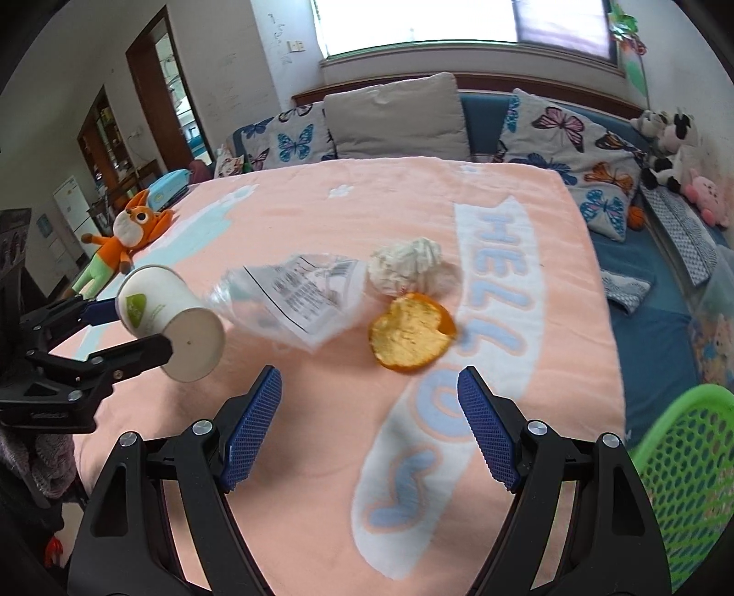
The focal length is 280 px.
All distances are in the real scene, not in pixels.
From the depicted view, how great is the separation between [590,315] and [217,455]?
0.27 meters

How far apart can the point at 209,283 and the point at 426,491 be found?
0.33 metres

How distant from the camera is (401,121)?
0.94 m

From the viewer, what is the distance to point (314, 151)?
1177 mm

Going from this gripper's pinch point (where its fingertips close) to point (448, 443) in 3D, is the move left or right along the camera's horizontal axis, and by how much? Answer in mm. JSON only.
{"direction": "right", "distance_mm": 48}

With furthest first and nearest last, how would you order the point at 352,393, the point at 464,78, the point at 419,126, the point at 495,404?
the point at 464,78
the point at 419,126
the point at 352,393
the point at 495,404

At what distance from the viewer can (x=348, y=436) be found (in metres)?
0.17

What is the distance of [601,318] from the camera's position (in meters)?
0.18

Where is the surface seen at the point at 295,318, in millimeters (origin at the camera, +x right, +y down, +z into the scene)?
(-45, 14, 168)

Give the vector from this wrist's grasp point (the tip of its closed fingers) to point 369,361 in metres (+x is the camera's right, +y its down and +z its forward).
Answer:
(-0.001, 0.012, 0.076)

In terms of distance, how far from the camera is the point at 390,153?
1.03 meters

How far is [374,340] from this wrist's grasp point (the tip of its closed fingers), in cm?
7.0

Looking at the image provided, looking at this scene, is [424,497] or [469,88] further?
[469,88]

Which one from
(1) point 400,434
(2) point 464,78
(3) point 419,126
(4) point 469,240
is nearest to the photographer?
(1) point 400,434

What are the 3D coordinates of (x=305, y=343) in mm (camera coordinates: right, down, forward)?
(-38, 28, 164)

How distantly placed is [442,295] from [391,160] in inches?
13.44

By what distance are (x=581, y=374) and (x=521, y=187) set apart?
11.42 inches

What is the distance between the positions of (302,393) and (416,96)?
3.603ft

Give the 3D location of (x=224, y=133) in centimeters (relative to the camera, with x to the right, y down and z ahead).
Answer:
(-103.3, -115.1, 157.3)

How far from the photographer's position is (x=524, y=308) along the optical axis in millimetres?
210

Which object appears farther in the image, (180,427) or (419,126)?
(419,126)

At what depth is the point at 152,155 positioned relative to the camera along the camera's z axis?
1.95 meters

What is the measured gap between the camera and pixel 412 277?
0.20 metres

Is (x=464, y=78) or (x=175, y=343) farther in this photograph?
(x=464, y=78)

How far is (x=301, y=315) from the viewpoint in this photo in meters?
0.17

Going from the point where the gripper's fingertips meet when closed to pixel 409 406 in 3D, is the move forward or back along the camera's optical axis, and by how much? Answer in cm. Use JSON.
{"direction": "forward", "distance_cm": 4.7}

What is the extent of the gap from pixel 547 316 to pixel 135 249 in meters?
0.76
